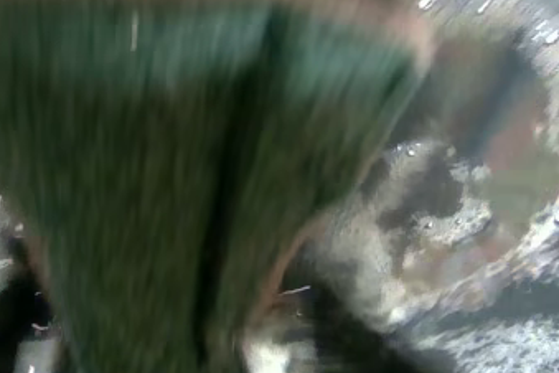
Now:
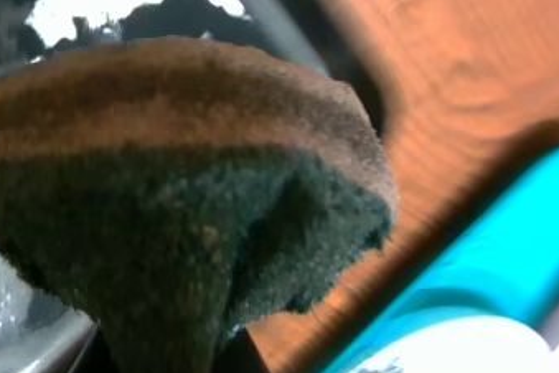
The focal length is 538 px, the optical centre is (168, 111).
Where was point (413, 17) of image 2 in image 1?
out of view
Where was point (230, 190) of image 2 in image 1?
moved
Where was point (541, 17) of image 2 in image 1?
out of view
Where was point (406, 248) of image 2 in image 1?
out of view
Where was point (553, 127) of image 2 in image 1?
out of view
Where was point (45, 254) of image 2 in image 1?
on the gripper
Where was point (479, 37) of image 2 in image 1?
out of view
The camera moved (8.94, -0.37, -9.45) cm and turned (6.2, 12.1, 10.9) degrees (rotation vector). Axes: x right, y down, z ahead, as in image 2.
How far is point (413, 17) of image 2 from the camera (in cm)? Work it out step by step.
In image 1: out of view, so can't triangulate
Estimated depth: about 22.3 cm
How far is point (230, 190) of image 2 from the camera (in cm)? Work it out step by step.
In image 1: it moved, so can't triangulate
Estimated depth: about 6.5 cm
